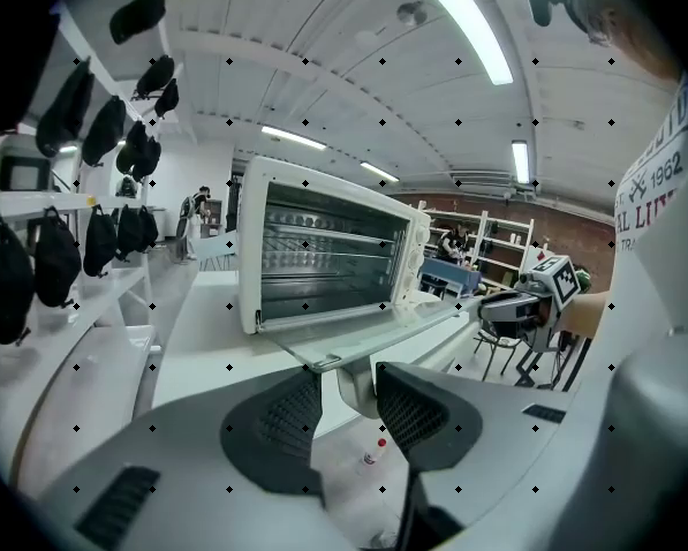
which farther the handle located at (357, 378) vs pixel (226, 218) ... Pixel (226, 218).
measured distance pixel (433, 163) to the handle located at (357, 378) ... 4.08 metres.
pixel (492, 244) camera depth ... 2.85 metres.
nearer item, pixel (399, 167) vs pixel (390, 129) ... Pixel (390, 129).
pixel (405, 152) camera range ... 3.08 metres.
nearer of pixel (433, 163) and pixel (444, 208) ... Pixel (433, 163).
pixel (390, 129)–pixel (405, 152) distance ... 1.02 metres.
